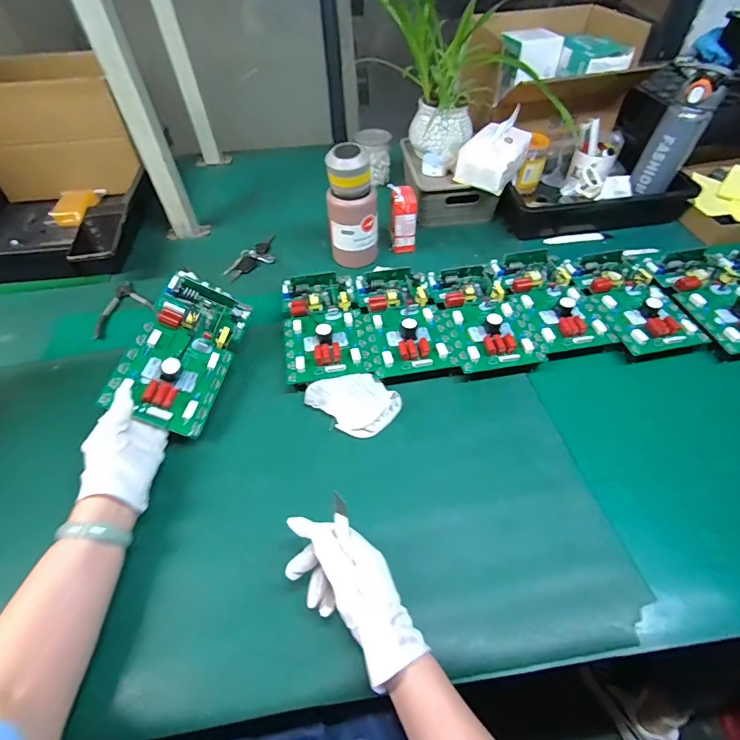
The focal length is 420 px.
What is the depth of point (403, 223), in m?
0.783
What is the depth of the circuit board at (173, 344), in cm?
57.1
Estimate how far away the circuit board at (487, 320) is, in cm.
65.9
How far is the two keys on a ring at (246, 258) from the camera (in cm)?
83.0
